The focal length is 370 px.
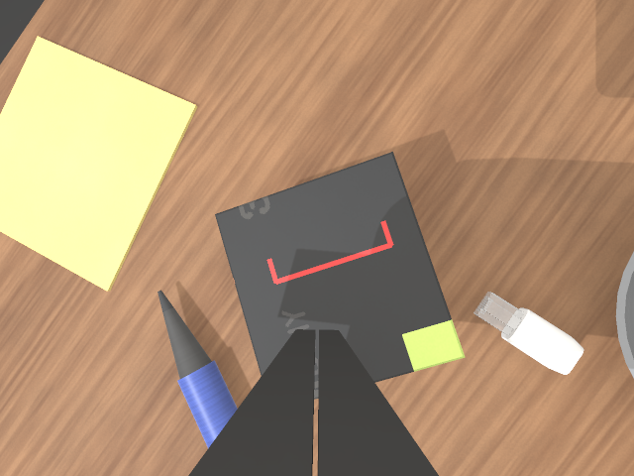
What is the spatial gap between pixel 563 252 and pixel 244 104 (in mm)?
166

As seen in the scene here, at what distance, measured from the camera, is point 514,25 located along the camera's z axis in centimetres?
17.5

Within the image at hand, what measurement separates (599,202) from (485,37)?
0.092m

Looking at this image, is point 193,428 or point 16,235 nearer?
point 193,428

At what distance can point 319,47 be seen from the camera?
18.8 cm

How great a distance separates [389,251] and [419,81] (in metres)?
0.097

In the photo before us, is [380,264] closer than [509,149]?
Yes

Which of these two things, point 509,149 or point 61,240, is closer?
point 509,149

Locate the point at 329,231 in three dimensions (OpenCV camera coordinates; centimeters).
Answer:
(0.4, -0.2, 13.3)

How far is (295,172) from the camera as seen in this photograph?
0.185 metres

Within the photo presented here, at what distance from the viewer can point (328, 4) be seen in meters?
0.189

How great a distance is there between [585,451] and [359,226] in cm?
13.9

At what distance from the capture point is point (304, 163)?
185 millimetres

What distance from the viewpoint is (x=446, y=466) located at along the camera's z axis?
0.165 meters

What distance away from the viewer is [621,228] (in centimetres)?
16.2

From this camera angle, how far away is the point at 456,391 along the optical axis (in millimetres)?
167

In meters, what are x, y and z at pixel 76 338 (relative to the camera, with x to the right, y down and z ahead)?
(-0.126, 0.053, 0.196)
